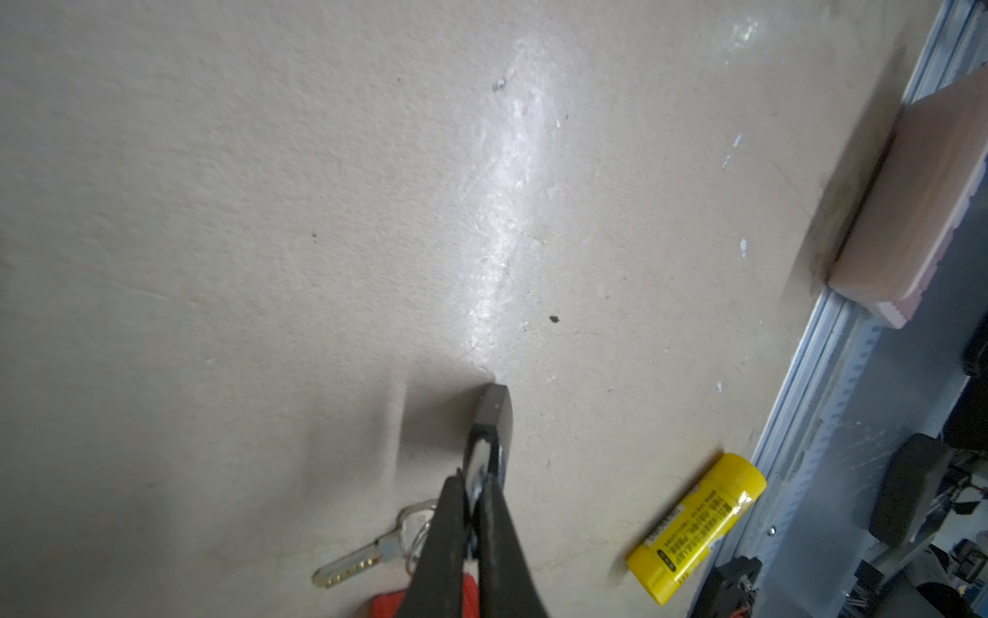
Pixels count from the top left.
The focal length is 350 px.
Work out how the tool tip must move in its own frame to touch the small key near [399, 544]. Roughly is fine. 0.03 metres left, 0.05 metres down and 0.02 metres forward
